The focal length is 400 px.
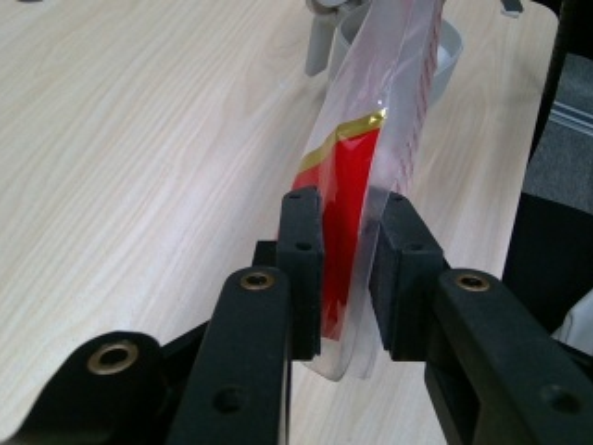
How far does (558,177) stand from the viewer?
3.579 ft

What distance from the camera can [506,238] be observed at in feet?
1.015

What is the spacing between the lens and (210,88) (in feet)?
1.207

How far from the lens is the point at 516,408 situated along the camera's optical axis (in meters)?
0.048

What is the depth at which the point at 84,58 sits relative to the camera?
0.379 m

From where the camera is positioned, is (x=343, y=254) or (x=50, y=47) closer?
(x=343, y=254)

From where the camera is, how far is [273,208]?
0.314m

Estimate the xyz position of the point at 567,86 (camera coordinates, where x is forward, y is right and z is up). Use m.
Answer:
(1.248, 0.879, 0.441)

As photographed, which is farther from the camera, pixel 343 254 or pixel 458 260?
pixel 458 260

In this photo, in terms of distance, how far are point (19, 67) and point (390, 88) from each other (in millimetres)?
403

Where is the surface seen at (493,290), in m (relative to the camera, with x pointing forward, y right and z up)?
(0.071, 0.036, -0.012)

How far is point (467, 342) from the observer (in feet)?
0.202

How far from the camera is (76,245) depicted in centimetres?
29.5

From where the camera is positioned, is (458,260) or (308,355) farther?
(458,260)

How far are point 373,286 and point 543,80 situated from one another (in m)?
0.403

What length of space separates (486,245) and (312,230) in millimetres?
260

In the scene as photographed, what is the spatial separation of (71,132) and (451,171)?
1.047 feet
